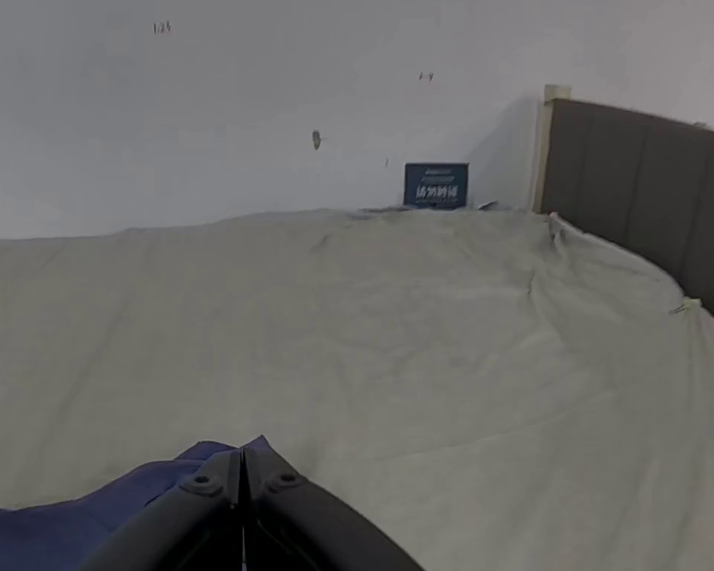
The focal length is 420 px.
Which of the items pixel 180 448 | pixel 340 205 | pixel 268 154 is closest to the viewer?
pixel 180 448

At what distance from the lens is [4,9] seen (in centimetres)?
60.2

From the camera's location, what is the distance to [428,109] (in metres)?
0.98

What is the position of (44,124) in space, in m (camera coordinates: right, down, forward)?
(-0.718, -0.389, 0.758)

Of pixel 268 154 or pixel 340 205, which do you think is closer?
pixel 268 154

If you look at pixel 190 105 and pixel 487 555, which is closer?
pixel 487 555

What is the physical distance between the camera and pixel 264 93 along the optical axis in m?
0.88

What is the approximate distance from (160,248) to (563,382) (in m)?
0.72

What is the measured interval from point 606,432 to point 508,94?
902 mm

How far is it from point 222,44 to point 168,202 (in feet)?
1.30

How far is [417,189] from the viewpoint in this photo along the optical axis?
1.06 meters

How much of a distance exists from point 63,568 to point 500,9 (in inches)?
50.52

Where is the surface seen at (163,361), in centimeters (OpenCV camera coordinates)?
(-22.1, 9.2, 45.2)

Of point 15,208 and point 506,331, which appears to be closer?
point 506,331

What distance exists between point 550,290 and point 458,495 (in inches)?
16.48

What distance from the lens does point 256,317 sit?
55.5cm

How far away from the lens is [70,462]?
301 millimetres

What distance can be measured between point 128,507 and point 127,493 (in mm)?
14

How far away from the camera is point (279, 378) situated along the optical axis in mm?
448

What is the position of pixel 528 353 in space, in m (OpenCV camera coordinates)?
(0.215, 0.083, 0.507)

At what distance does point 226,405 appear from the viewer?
1.315ft

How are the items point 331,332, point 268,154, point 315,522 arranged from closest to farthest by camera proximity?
point 315,522 → point 331,332 → point 268,154

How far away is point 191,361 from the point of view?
0.46 m
